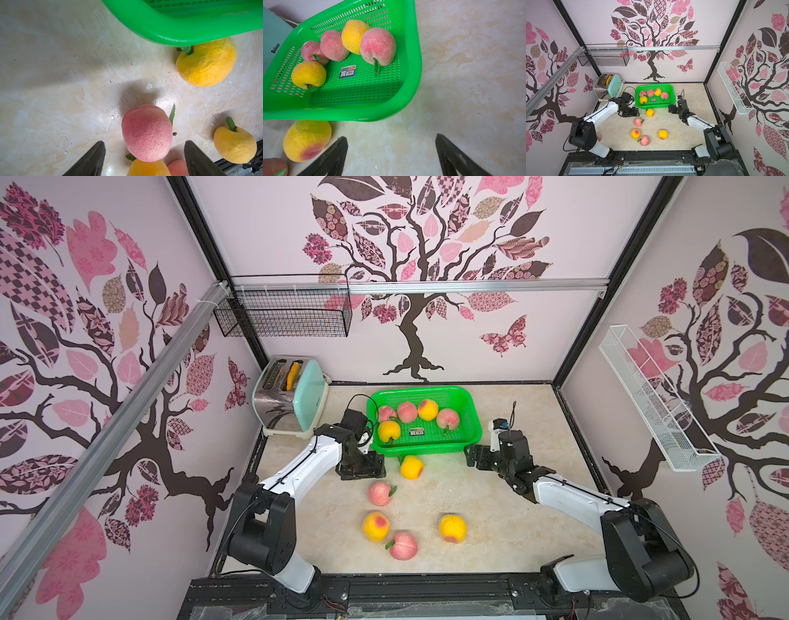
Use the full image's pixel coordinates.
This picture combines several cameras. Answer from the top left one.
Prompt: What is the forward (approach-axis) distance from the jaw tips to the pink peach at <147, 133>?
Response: 0.026 m forward.

